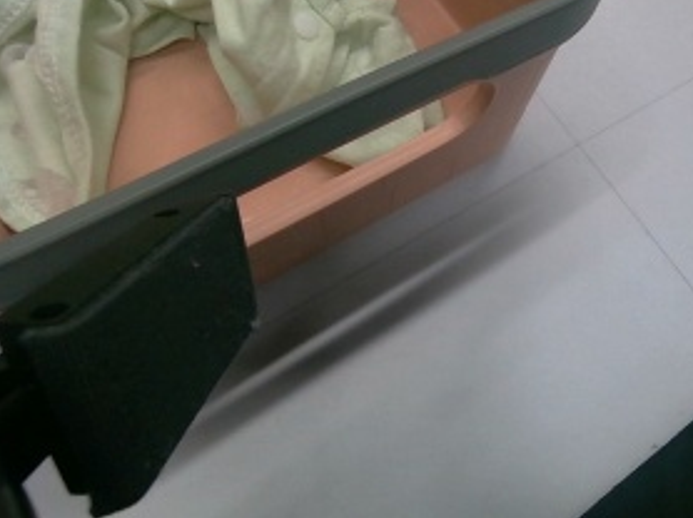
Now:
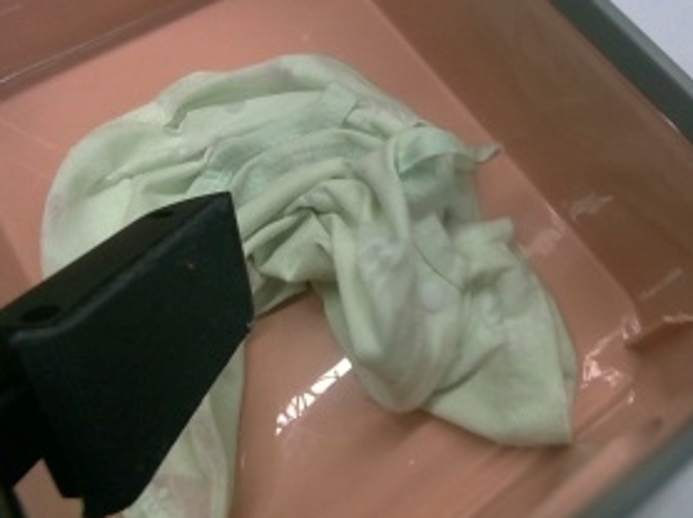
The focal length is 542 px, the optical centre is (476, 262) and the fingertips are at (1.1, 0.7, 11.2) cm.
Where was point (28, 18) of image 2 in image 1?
out of view
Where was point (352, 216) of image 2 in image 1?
out of view
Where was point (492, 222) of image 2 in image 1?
out of view
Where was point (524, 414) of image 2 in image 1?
[384, 143]
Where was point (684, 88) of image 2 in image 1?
out of view
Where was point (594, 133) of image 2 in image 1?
out of view
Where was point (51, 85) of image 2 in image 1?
out of view
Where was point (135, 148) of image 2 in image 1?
out of view
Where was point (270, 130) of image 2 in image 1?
out of view
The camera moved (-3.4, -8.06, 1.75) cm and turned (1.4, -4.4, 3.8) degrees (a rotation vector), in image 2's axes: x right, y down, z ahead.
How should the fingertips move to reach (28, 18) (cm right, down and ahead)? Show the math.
Match in image 1: out of view, so can't triangulate
Depth by eye ≈ 21.4 cm
Right of the camera ≈ -17.9 cm
Down from the camera ≈ -9.8 cm
From the fingertips = (right, down, depth) - fingertips = (-17.9, -9.8, 21.4) - (1.1, 0.7, 11.2) = (-19.0, -10.5, 10.2) cm
Between the fingers? no
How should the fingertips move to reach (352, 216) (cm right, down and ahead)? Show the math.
Match in image 1: out of view, so can't triangulate
Depth by eye ≈ 16.4 cm
Right of the camera = (x - centre x) · depth / focal length = (352 - 476) · 16.4 / 542 = -3.8 cm
Down from the camera = (y - centre y) · depth / focal length = (216 - 262) · 16.4 / 542 = -1.4 cm
From the fingertips = (right, down, depth) - fingertips = (-3.8, -1.4, 16.4) - (1.1, 0.7, 11.2) = (-4.9, -2.1, 5.2) cm
Between the fingers? no
